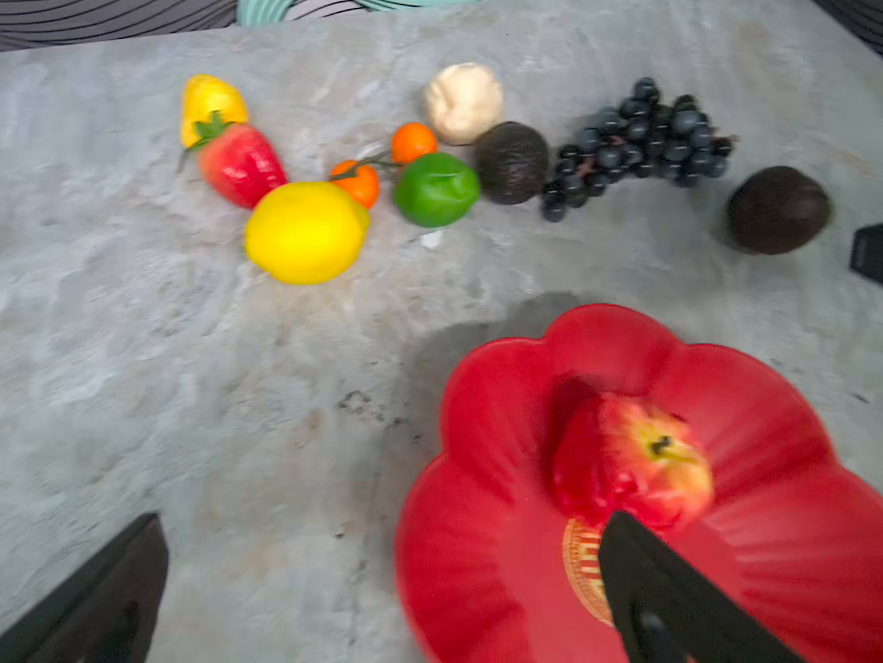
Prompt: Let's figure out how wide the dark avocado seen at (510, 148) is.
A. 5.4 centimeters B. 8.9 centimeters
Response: A

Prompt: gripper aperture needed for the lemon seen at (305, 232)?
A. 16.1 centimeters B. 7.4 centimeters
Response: B

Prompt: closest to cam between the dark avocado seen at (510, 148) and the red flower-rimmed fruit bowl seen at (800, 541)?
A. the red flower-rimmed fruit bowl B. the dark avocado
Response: A

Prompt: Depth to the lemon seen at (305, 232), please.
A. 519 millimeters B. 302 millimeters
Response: B

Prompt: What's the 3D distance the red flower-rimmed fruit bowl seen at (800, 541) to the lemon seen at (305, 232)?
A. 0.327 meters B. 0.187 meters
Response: A

